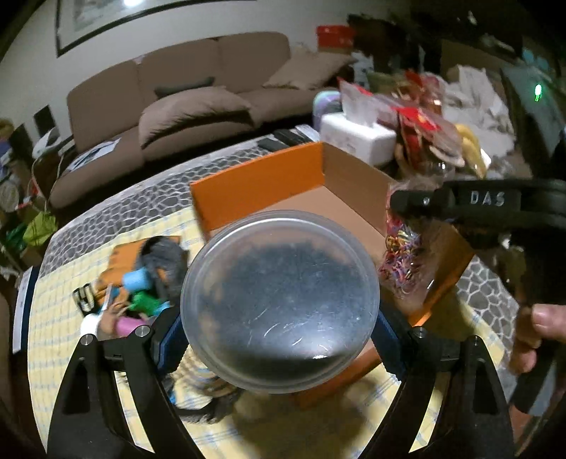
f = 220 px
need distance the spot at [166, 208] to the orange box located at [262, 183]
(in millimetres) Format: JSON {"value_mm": 214}
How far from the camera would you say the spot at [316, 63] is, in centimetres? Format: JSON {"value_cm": 111.9}
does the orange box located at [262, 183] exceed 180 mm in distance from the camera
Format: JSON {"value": true}
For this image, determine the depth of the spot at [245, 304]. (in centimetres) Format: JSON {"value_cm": 8.3}
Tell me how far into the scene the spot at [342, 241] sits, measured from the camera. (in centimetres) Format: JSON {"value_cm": 9.0}
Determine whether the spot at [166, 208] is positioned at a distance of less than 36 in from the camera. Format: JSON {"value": true}
